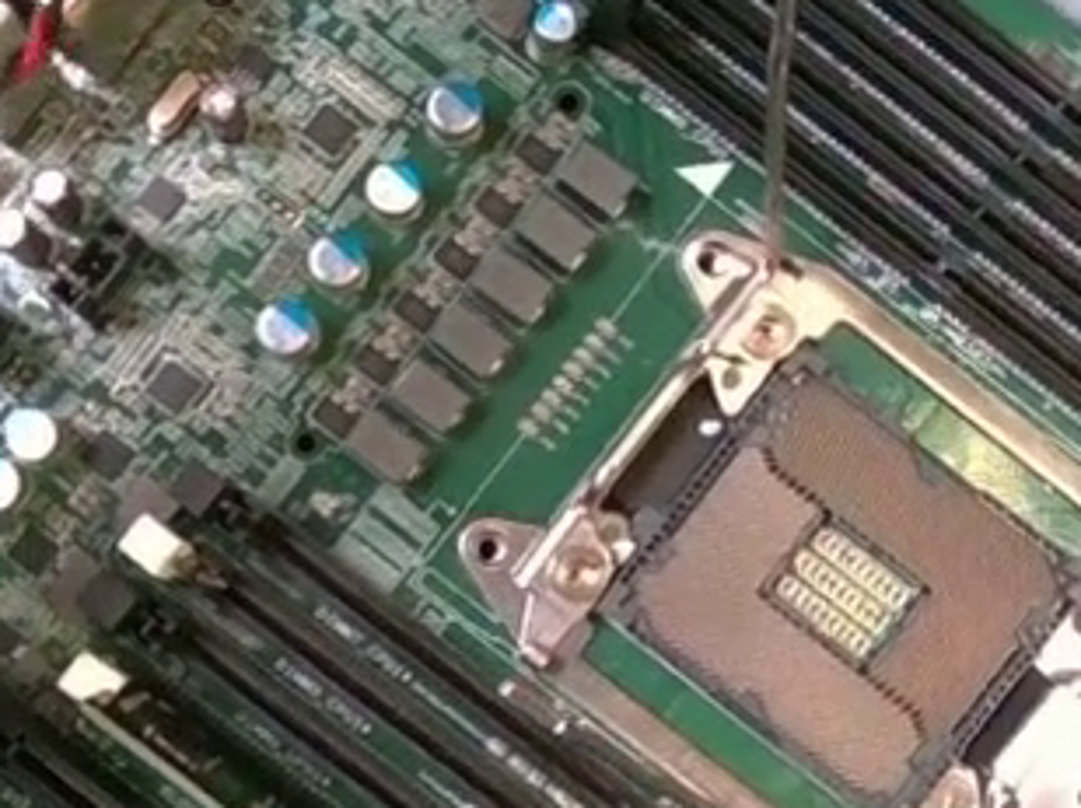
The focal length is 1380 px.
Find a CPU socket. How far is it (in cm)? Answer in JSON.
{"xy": [837, 592], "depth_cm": 21.4}
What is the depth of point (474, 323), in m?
0.207
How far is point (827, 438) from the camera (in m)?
0.212
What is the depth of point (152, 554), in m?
0.195
